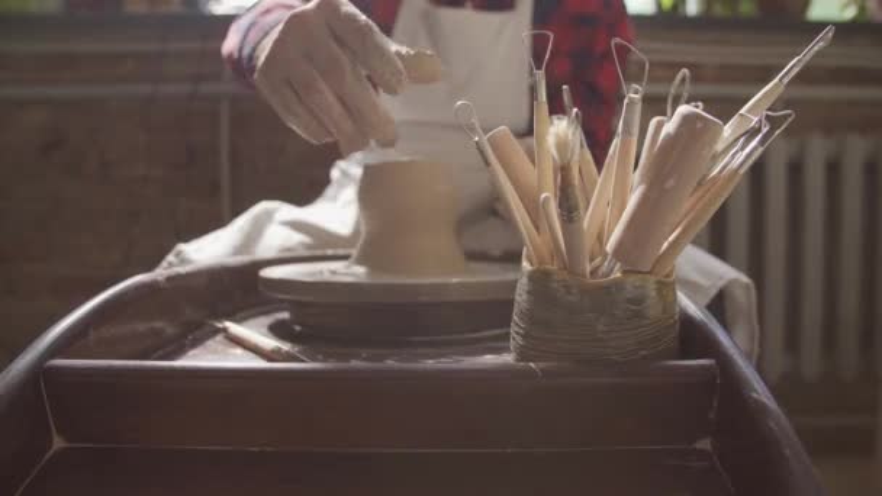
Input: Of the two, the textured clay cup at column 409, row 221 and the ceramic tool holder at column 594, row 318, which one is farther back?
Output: textured clay cup
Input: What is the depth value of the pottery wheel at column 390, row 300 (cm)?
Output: 111.6
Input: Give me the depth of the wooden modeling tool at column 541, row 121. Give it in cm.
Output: 93.7
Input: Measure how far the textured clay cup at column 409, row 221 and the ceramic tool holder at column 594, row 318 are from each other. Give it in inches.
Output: 14.0
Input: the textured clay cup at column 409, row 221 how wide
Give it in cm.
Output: 9.5
